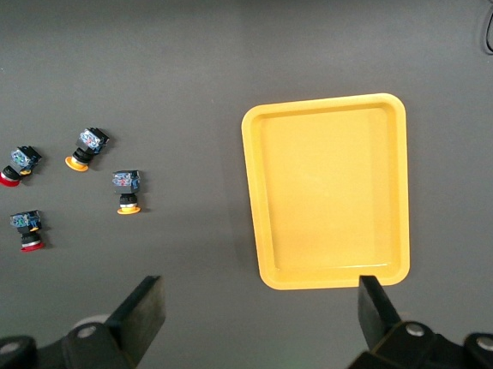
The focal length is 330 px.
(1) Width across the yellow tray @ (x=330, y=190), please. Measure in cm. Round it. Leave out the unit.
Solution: 26
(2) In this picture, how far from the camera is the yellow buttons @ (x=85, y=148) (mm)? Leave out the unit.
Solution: 595
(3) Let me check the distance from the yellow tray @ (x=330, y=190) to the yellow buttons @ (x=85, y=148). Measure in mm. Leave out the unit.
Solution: 447
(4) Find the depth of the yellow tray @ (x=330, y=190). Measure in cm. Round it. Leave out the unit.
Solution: 59
